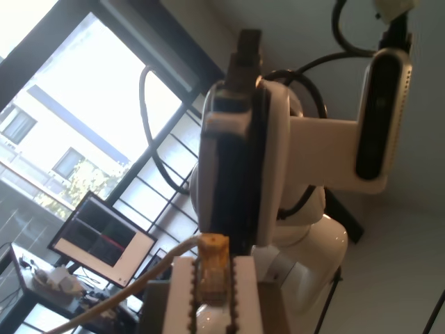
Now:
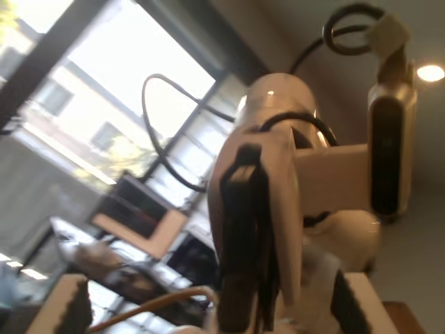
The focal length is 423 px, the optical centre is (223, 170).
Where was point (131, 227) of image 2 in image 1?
[96, 252]
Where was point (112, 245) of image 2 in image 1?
[74, 273]
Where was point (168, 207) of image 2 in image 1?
[135, 229]
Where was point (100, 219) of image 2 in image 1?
[61, 245]
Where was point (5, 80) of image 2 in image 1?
out of view
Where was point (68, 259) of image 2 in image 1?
[28, 287]
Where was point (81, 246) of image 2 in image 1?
[42, 273]
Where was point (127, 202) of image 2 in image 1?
[92, 225]
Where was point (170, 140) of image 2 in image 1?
[137, 162]
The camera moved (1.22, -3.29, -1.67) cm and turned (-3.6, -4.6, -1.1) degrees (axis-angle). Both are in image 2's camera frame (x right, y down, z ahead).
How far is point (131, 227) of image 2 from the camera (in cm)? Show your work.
In image 1: (96, 252)
Lens distortion: small
With the camera's turn undone = (96, 252) rotated by (3.6, 4.6, 1.1) degrees = (132, 221)
Parallax in y = 221 − 227 = -6 px, too small to triangulate
Depth by eye ≈ 211.6 cm
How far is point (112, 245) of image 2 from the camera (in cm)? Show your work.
In image 1: (74, 273)
Lens distortion: small
With the camera's turn undone = (74, 273) rotated by (3.6, 4.6, 1.1) degrees = (111, 241)
Parallax in y = 241 − 245 = -4 px, too small to triangulate
Depth by eye ≈ 210.6 cm
